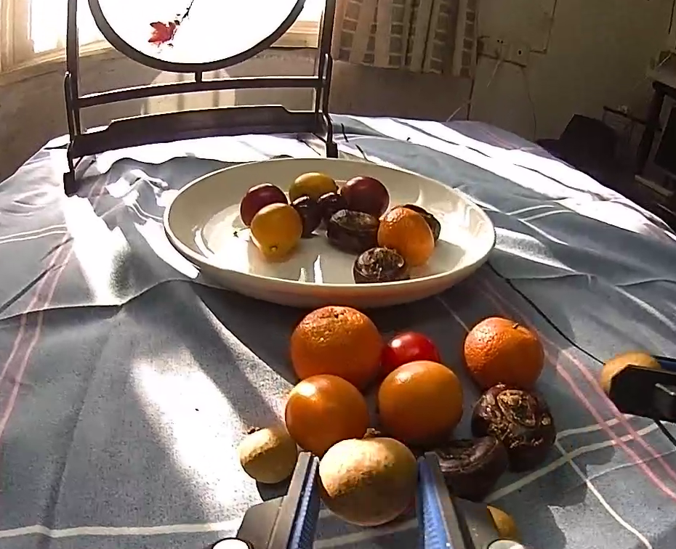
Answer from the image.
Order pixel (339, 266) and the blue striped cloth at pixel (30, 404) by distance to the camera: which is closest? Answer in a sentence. Weighing pixel (339, 266) against the blue striped cloth at pixel (30, 404) for camera distance, the nearer is the blue striped cloth at pixel (30, 404).
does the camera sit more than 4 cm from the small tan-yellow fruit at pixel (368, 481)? Yes
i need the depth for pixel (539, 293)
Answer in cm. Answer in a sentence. Measured from the camera, pixel (539, 293) is 32.7 cm away.
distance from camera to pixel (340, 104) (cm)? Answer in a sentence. The depth at pixel (340, 104) is 121.9 cm.
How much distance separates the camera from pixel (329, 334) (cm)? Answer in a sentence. The distance between the lens and pixel (329, 334) is 20.7 cm.
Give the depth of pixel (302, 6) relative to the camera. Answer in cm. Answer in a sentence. Looking through the camera, pixel (302, 6) is about 55.3 cm away.
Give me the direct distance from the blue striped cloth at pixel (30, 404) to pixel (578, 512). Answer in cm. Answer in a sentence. A string stretched from the blue striped cloth at pixel (30, 404) to pixel (578, 512) would measure 27.8 cm.
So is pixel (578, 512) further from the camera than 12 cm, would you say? Yes
